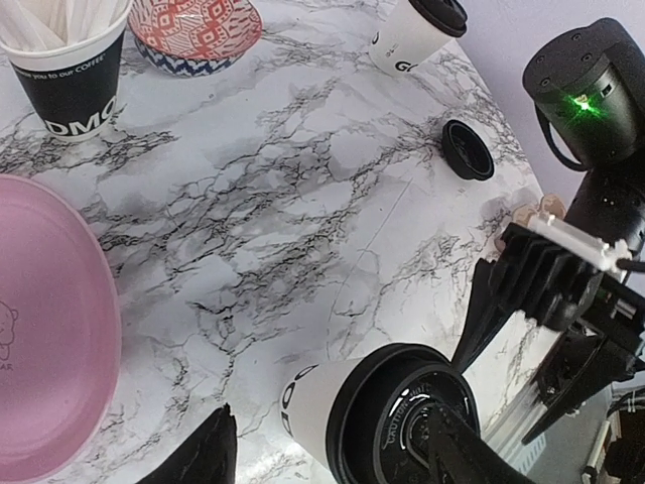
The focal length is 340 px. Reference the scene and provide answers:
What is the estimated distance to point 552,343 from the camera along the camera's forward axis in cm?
42.0

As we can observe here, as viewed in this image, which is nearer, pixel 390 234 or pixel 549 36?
pixel 390 234

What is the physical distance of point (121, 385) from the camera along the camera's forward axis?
18.3cm

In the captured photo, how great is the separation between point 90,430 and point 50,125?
206 mm

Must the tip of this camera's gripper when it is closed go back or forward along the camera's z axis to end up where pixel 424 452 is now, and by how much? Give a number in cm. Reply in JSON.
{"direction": "forward", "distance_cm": 3.4}

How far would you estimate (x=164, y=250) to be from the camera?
0.222 meters

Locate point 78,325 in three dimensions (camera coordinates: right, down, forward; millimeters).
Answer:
(-162, 49, 175)

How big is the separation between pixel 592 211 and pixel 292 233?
216mm

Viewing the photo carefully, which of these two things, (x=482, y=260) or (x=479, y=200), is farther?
(x=479, y=200)

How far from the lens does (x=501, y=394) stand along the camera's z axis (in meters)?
0.338

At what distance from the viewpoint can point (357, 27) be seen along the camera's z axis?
40.5cm

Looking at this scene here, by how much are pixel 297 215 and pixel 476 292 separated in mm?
156

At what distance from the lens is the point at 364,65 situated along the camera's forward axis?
383 mm

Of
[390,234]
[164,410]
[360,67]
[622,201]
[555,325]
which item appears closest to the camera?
[555,325]

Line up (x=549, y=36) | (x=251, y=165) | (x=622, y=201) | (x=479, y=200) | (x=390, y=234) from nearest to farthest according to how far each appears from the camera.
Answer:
(x=622, y=201) → (x=251, y=165) → (x=390, y=234) → (x=479, y=200) → (x=549, y=36)

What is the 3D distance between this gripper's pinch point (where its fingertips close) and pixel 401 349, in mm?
68

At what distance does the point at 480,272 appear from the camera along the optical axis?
185 millimetres

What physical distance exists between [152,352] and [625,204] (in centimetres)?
30.7

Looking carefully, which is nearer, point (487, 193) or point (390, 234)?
point (390, 234)

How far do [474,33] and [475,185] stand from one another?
0.415 metres

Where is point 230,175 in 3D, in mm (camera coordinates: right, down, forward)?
(-79, -58, 261)

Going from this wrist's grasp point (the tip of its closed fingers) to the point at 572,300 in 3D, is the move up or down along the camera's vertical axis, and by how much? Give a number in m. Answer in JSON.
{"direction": "up", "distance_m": 0.036}

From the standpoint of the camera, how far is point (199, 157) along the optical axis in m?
0.252

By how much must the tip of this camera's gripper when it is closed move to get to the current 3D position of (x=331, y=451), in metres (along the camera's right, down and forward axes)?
(0.000, 0.033, 0.034)

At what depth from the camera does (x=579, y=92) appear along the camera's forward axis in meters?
0.120

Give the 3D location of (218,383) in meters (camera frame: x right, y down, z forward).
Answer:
(-0.077, 0.093, 0.214)

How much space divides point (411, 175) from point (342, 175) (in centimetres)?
9.1
